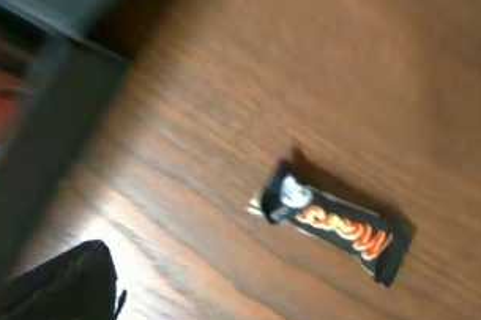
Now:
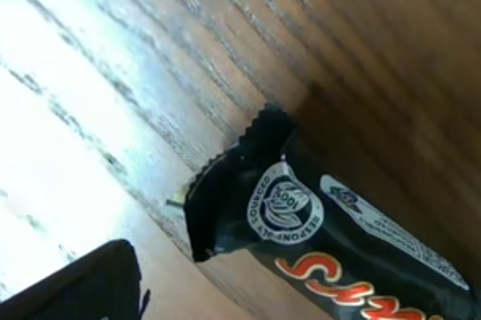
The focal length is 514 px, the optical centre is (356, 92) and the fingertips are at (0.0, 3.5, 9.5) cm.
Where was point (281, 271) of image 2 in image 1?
[299, 221]
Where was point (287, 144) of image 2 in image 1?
[289, 172]
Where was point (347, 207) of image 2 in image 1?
[320, 192]
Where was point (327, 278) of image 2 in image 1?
[318, 216]
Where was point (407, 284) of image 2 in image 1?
[350, 213]
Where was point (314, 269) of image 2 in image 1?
[312, 214]
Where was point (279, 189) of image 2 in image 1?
[291, 187]
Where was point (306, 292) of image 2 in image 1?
[310, 228]
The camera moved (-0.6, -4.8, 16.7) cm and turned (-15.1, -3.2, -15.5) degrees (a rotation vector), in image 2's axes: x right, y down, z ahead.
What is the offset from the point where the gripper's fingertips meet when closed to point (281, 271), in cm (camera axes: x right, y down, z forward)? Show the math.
Match in image 1: (299, 221)
Lens distortion: small
Without the rotation = (299, 221) rotated by (15.1, 3.2, 15.5) degrees = (315, 69)
Parallax in y = 69 − 271 = -202 px
Pixels from centre = 69 − 92 = -23 px
Depth = (focal length × move down − pixels from centre × move ahead) ÷ parallax = (514 × (-4.8) − (-23) × 16.7) ÷ (-202) = (-2467.2 − (-384.1)) ÷ (-202) = -2083.1 ÷ (-202) = 10.3 cm
Right of the camera = (x − centre x) × depth ÷ focal length = (281 − 356) × 10.3 ÷ 514 = -1.5 cm
Down from the camera = (y − centre y) × depth ÷ focal length = (271 − 92) × 10.3 ÷ 514 = 3.6 cm
Offset = (right, down, depth) − fingertips = (-1.5, 3.6, 10.3) − (0.0, 3.5, 9.5) = (-1.5, 0.1, 0.8) cm
Is that point where the fingertips would close? maybe
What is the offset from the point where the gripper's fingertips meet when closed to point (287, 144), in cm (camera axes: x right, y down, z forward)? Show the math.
Match in image 1: (289, 172)
Lens distortion: small
Without the rotation = (289, 172) rotated by (15.1, 3.2, 15.5) degrees = (317, 20)
Parallax in y = 20 − 144 = -124 px
Pixels from centre = 20 − 92 = -72 px
Depth = (focal length × move down − pixels from centre × move ahead) ÷ parallax = (514 × (-4.8) − (-72) × 16.7) ÷ (-124) = (-2467.2 − (-1202.4)) ÷ (-124) = -1264.8 ÷ (-124) = 10.2 cm
Right of the camera = (x − centre x) × depth ÷ focal length = (287 − 356) × 10.2 ÷ 514 = -1.4 cm
Down from the camera = (y − centre y) × depth ÷ focal length = (144 − 92) × 10.2 ÷ 514 = 1.0 cm
Offset = (right, down, depth) − fingertips = (-1.4, 1.0, 10.2) − (0.0, 3.5, 9.5) = (-1.4, -2.5, 0.7) cm
Is that point where the fingertips would close? no
